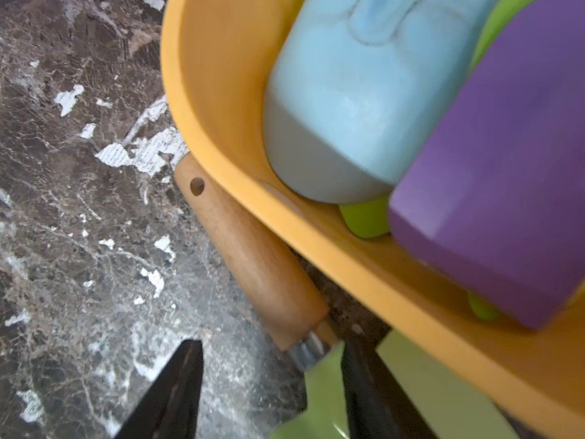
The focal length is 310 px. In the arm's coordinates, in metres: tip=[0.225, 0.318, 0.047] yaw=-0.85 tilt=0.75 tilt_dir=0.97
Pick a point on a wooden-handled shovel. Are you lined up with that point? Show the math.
Wooden-handled shovel: pixel (247, 256)
Spot straight below the gripper: (275, 348)
Gap right in the picture ~ -0.009 m
Gap up in the picture ~ 0.028 m
Picture right, in the arm's axes = (cos(yaw), sin(yaw)) = (cos(-0.85), sin(-0.85)) = (0.660, -0.751)
Picture up, in the arm's axes = (-sin(yaw), cos(yaw)) = (0.751, 0.660)
Move = gap right * picture right + gap up * picture up = -0.009 * (0.660, -0.751) + 0.028 * (0.751, 0.660) = (0.015, 0.025) m
New position = tip + move = (0.225, 0.318) + (0.015, 0.025) = (0.240, 0.343) m
Length of the move = sqrt(0.015**2 + 0.025**2) = 0.029 m
Lined up (within 0.02 m)? 0.029 >= 0.02, so no
